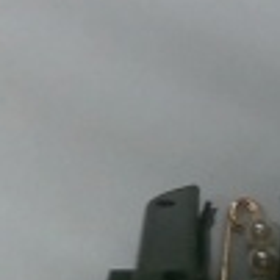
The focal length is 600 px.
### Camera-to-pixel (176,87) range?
13.0 cm

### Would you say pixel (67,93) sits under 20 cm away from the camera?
yes

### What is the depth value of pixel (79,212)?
12.1 cm

